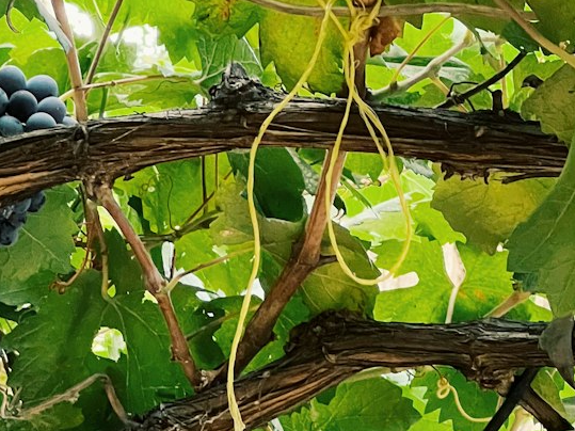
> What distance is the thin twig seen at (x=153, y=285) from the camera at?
approx. 105.5cm
